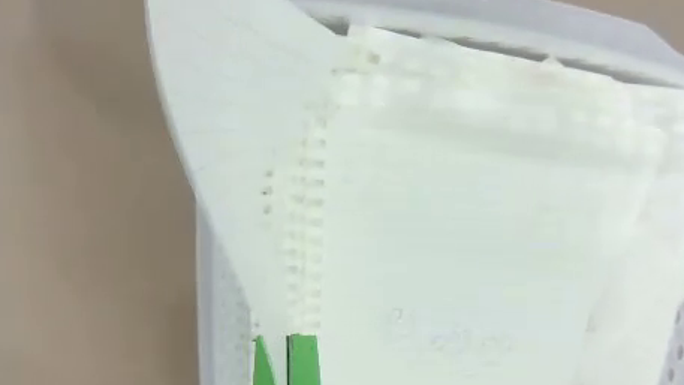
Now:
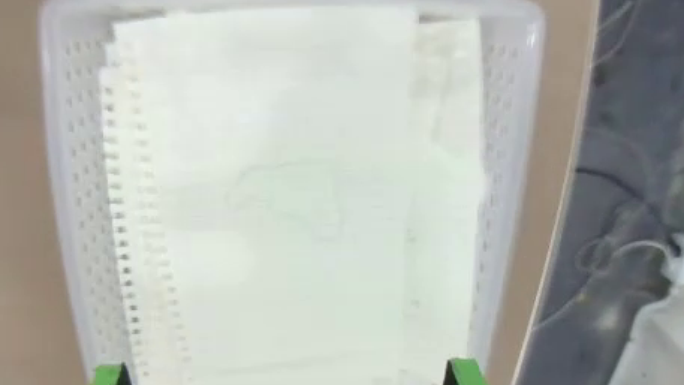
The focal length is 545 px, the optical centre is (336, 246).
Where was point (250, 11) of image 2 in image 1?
[459, 41]
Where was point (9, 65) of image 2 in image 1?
[137, 61]
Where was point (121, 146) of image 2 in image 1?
[275, 182]
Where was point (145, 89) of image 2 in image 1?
[315, 117]
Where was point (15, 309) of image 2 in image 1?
[110, 341]
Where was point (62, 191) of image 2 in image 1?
[202, 236]
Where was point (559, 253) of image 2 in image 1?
hidden
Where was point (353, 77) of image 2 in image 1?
[569, 140]
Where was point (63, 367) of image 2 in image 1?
out of view
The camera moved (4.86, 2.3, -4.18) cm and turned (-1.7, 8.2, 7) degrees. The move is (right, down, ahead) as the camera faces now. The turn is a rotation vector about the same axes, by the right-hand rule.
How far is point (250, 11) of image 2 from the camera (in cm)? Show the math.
In image 1: (459, 41)
Lens distortion: too large to triangulate
Depth: about 23.5 cm
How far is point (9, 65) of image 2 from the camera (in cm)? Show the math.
In image 1: (137, 61)
Lens distortion: too large to triangulate
Depth: about 25.9 cm
